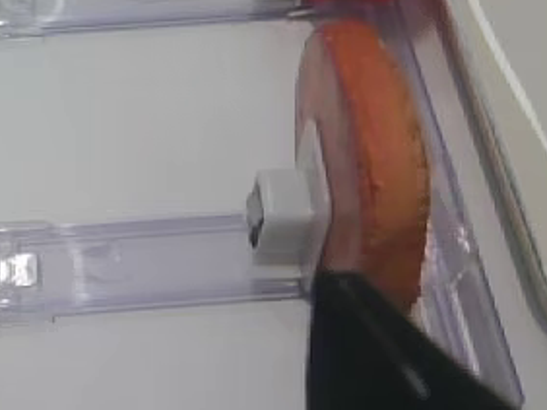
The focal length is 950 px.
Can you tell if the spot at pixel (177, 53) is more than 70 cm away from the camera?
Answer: no
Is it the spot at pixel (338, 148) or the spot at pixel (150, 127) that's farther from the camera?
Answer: the spot at pixel (150, 127)
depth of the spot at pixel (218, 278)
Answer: 34.8 cm
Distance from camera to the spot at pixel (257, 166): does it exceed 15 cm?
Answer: yes
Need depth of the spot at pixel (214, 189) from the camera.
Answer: 36.6 cm
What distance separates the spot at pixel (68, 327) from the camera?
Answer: 33.6 cm
